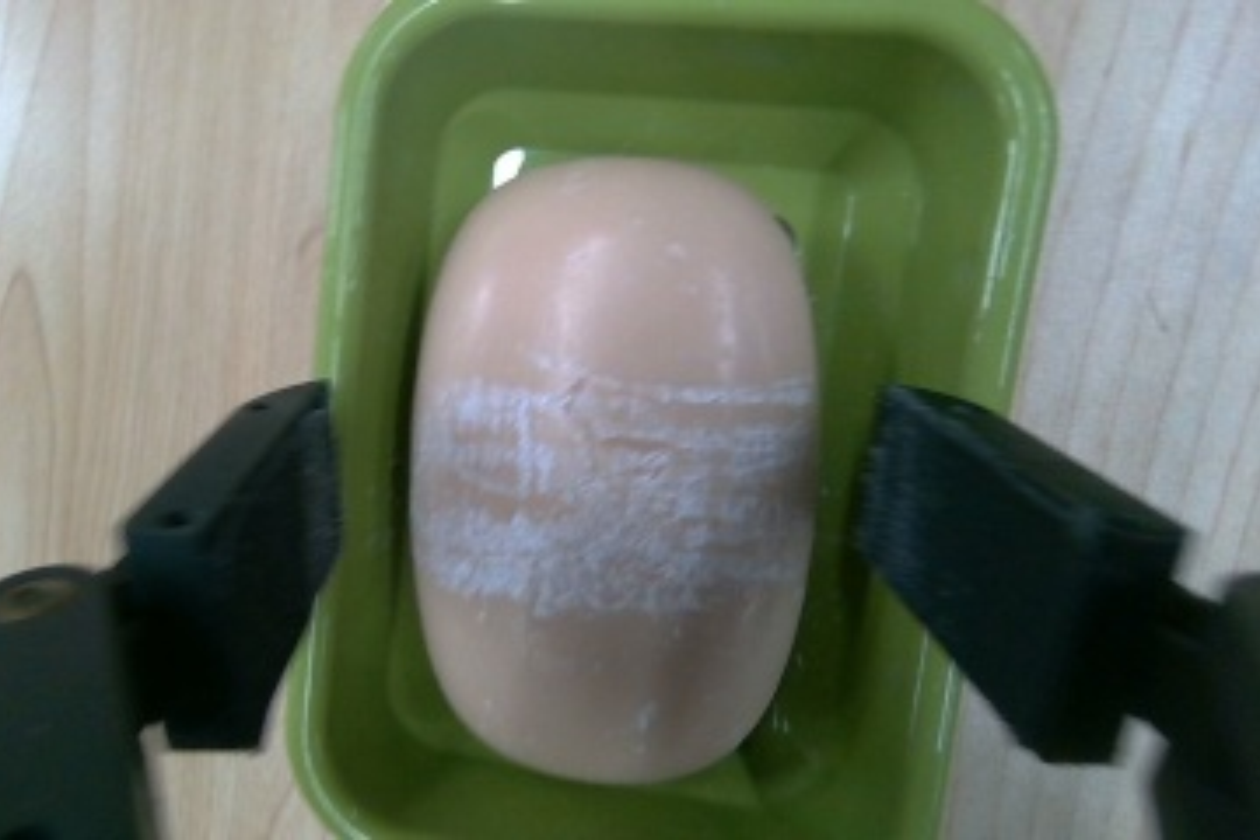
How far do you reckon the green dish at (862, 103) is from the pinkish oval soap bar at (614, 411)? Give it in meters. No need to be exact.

0.06 meters

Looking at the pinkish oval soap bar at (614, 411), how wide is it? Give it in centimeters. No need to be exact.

5 centimeters

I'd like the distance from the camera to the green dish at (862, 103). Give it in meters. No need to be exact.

0.10 meters

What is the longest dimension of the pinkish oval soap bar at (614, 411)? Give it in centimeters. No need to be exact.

7 centimeters

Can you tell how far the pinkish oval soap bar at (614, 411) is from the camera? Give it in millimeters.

84 millimeters

